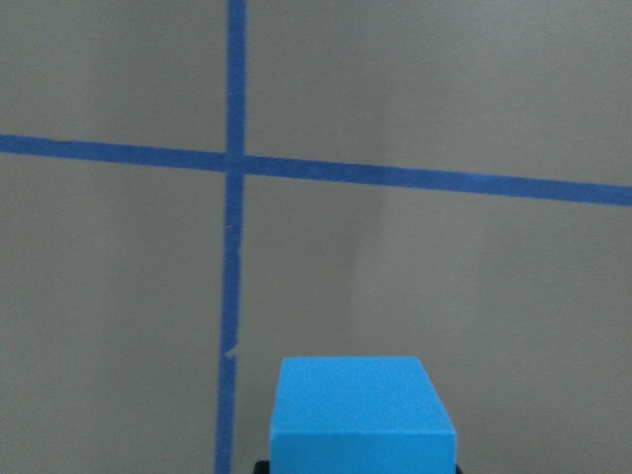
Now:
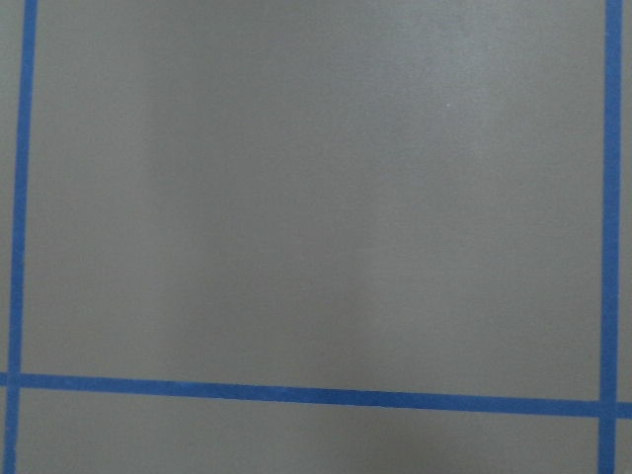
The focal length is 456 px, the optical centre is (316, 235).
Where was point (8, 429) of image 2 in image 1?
[225, 228]
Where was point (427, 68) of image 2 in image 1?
out of view
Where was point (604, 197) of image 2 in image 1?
out of view
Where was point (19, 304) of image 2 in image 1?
[244, 60]
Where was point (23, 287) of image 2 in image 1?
[250, 36]
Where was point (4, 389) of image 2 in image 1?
[220, 176]
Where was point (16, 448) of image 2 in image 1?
[235, 254]
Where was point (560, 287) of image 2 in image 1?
out of view
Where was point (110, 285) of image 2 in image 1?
[379, 39]
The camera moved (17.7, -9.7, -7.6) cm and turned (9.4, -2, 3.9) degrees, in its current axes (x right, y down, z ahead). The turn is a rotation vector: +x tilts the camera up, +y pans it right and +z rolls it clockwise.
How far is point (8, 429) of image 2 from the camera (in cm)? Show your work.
Match in image 1: (225, 228)
Lens distortion: small
Without the rotation = (225, 228) rotated by (-9.4, 2, -3.9) degrees = (243, 309)
Shift in x = 243 - 8 = 235 px
Pixels from centre = 243 - 316 = -73 px
Depth = (focal length * move right - pixels from centre * move ahead) / shift = (456 * 17.7 - (-73) * (-7.6)) / 235 = (8071.2 - 554.8) / 235 = 7516.4 / 235 = 32.0 cm
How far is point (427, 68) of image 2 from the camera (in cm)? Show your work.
Match in image 1: out of view, so can't triangulate
Estimated depth ~ 29.9 cm
